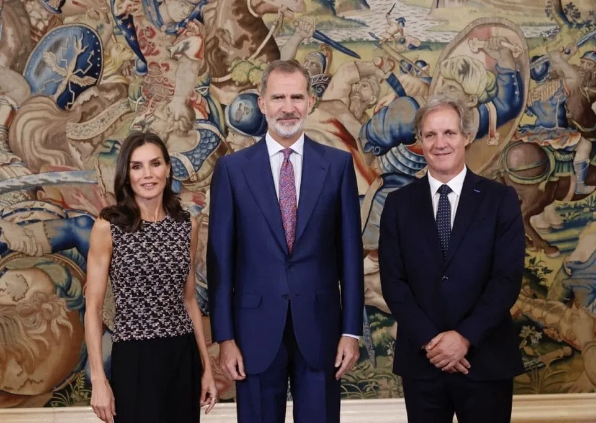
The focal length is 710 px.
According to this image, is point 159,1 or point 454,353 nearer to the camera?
point 454,353

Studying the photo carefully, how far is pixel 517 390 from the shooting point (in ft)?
13.9

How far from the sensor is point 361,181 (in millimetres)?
4141

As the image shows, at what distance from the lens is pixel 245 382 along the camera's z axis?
2.55 metres

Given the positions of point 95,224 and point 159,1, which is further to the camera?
point 159,1

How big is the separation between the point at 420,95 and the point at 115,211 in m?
2.21

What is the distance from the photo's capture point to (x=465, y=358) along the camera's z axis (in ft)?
8.50

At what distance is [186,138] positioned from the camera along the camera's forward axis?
409cm

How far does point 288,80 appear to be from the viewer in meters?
2.58

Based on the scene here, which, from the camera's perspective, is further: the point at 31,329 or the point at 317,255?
the point at 31,329

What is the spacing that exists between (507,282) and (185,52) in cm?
233

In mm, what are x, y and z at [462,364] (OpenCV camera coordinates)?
(592, 549, 2561)

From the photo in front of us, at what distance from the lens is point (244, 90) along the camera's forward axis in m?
4.07

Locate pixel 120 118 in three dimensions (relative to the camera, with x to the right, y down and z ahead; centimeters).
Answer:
(-101, -53, 405)

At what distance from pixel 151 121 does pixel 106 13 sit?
66 centimetres

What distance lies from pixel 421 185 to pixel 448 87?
1.53 metres

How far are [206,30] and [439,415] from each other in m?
2.51

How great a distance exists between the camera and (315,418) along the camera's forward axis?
2.53 metres

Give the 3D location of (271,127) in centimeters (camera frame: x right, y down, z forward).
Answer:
(-9, -31, 260)

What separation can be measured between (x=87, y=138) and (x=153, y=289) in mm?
1808

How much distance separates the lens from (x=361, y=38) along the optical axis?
13.4 ft
